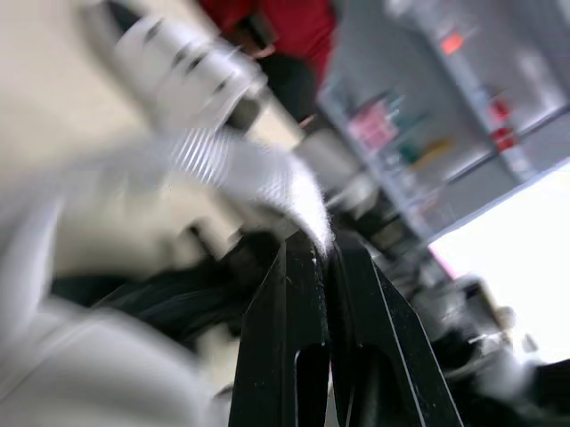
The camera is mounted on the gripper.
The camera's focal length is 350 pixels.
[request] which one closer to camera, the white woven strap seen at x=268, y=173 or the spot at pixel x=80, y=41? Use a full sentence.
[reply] For the white woven strap seen at x=268, y=173 versus the spot at pixel x=80, y=41, closer to the camera is the white woven strap seen at x=268, y=173.
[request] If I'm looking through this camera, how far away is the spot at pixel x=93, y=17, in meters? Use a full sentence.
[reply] The camera is separated from the spot at pixel x=93, y=17 by 0.303 m.
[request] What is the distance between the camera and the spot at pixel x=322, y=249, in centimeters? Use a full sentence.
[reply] The camera is separated from the spot at pixel x=322, y=249 by 7.9 cm.
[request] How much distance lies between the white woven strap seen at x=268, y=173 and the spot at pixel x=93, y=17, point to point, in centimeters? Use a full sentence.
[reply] The straight-line distance between the white woven strap seen at x=268, y=173 and the spot at pixel x=93, y=17 is 32.6 cm.
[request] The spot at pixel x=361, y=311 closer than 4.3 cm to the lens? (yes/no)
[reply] no
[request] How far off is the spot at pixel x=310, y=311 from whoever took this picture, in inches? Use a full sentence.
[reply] The spot at pixel x=310, y=311 appears at a camera distance of 2.5 in.
